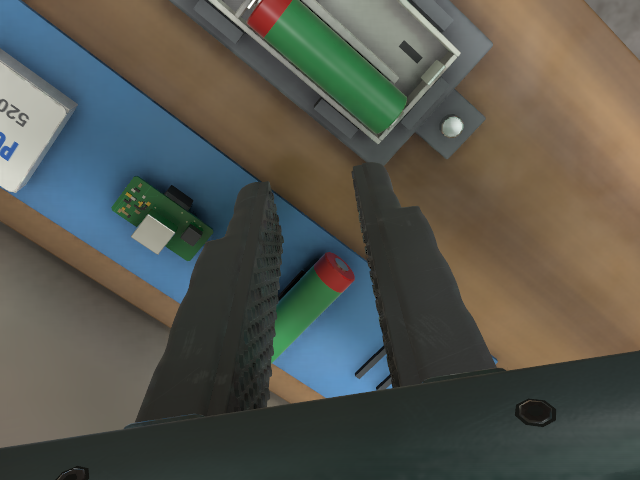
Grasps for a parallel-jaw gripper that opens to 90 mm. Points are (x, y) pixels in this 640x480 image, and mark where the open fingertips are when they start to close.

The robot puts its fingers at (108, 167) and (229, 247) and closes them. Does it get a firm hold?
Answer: Yes

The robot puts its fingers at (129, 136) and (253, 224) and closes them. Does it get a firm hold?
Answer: No

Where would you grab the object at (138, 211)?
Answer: [[137, 251], [197, 176]]

